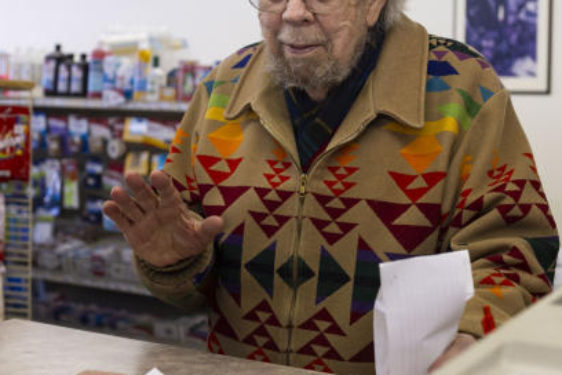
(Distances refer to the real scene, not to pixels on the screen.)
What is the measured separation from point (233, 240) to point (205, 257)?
0.27 feet

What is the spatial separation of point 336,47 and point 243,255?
18.6 inches

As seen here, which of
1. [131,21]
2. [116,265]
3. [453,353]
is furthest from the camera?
[131,21]

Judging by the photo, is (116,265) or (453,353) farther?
(116,265)

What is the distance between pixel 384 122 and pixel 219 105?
0.39m

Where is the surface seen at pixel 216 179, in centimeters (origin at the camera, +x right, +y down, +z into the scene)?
(-13, -2, 231)

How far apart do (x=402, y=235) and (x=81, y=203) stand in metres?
4.52

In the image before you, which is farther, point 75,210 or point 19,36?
point 19,36

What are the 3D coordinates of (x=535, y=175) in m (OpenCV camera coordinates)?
(0.50, -0.02, 2.18)

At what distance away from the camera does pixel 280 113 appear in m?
2.30

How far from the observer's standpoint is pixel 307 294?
7.16 ft

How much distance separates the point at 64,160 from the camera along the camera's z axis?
643 cm

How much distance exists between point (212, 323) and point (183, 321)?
147 inches

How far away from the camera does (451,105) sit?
2201 mm

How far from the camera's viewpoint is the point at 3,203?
3.53 m

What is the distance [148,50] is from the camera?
6096mm

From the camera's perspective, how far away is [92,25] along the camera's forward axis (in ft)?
27.2

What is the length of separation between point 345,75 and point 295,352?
22.8 inches

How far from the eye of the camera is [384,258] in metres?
2.16

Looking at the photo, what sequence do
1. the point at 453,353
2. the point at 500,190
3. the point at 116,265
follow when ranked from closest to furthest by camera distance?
the point at 453,353
the point at 500,190
the point at 116,265

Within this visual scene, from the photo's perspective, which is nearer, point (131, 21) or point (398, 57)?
point (398, 57)

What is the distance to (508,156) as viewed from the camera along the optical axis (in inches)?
85.1

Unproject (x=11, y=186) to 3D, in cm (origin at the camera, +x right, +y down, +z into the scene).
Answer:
(-94, 0, 385)
